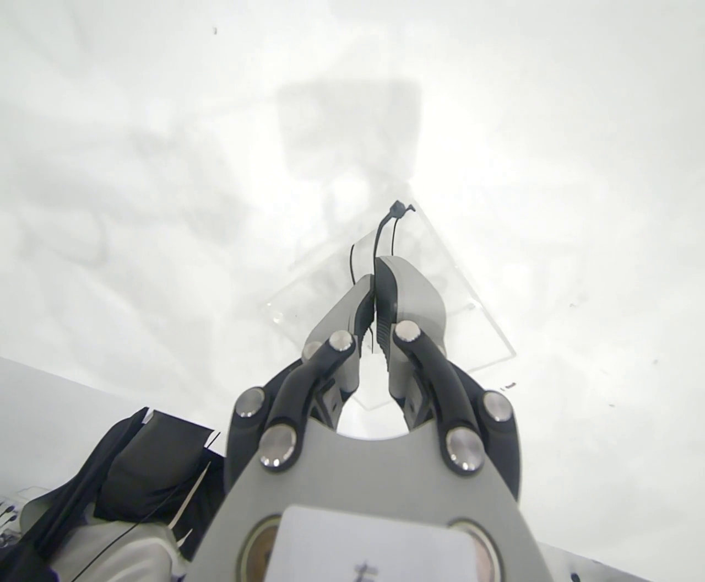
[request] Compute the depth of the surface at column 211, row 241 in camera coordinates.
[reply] The camera is 156mm from the surface at column 211, row 241.
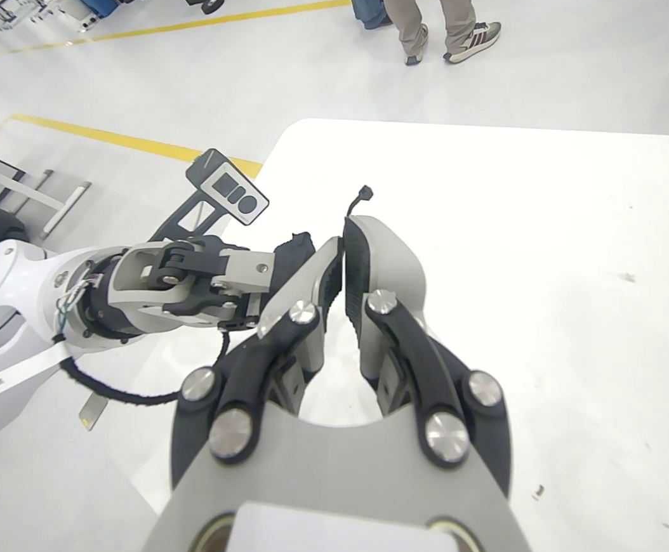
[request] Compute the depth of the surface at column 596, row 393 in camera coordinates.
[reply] The camera is 260mm from the surface at column 596, row 393.
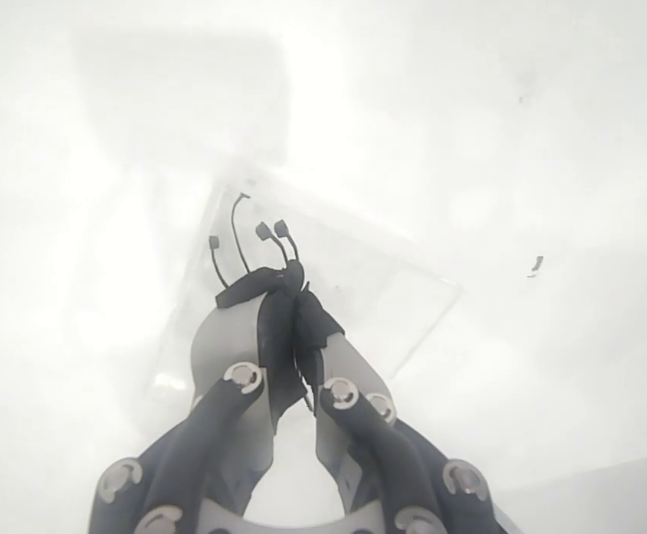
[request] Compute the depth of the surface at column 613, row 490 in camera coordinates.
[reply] The camera is 1736mm from the surface at column 613, row 490.
